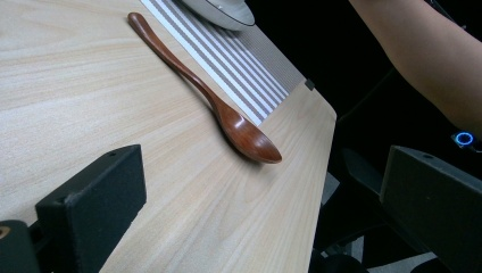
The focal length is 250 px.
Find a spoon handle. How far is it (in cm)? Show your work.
Pixel: (138, 22)
Opposite edges: (129, 13), (217, 107)
Span in pixels = sqrt((217 - 129)^2 + (107 - 13)^2) = 129 px
Physical span ≈ 11.4 cm
Depth = focal length * physical span / span in pixels = 250 * 11.4 / 129 = 22.1 cm
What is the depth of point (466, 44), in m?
0.285
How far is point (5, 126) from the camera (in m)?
0.109
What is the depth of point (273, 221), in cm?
18.5
